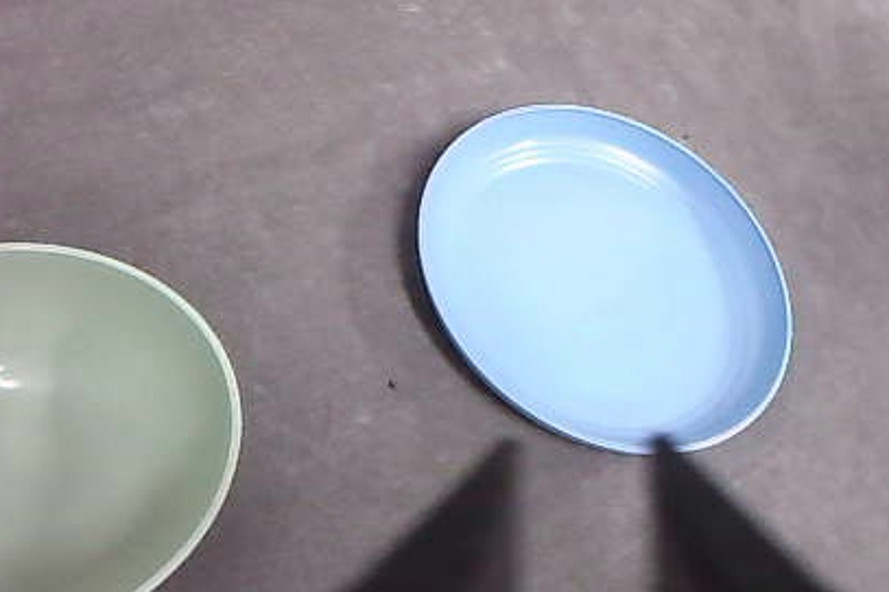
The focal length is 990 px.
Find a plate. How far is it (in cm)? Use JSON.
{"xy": [601, 274], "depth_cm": 50.5}
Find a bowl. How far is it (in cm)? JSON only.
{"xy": [31, 444], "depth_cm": 36.4}
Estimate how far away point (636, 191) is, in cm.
54.8
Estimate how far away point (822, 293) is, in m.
0.572
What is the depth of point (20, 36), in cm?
45.9
